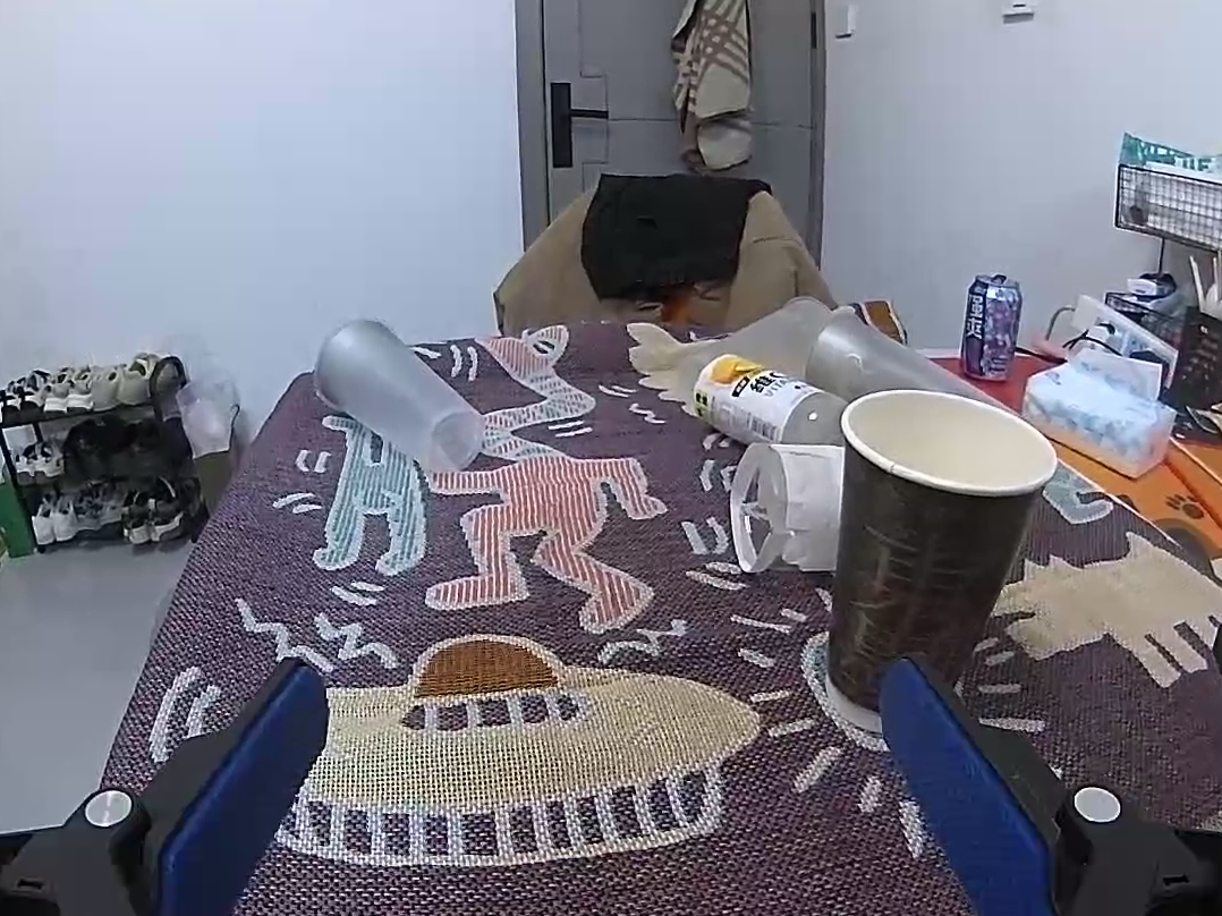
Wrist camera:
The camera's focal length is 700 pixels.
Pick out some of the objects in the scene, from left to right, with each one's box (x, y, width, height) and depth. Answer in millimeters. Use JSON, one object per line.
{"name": "frosted plastic cup", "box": [314, 319, 169, 151], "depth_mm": 531}
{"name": "white bottle", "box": [690, 355, 157, 91], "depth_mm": 508}
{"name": "white plastic cup", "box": [729, 443, 116, 129], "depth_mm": 352}
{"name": "frosted plastic cup", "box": [804, 309, 187, 93], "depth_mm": 567}
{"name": "dark brown paper cup", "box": [828, 390, 228, 319], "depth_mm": 213}
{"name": "purple drink can", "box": [960, 274, 62, 107], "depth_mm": 662}
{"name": "tissue pack", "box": [1021, 363, 153, 115], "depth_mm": 520}

